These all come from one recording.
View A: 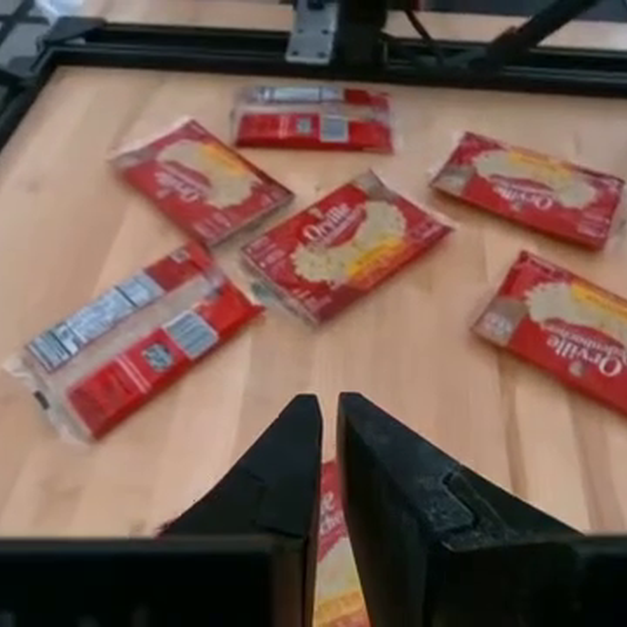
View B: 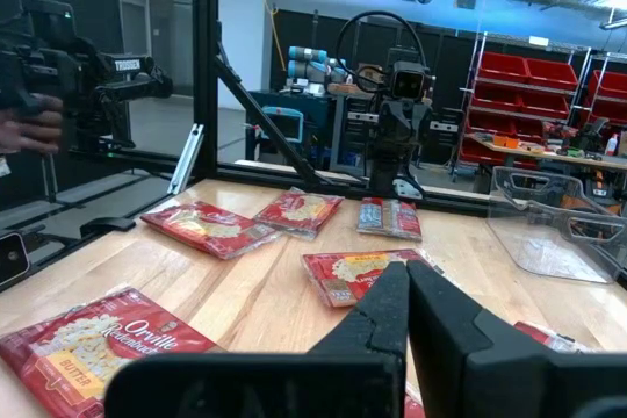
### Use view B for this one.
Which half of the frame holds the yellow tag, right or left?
left

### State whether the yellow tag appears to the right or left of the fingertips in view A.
right

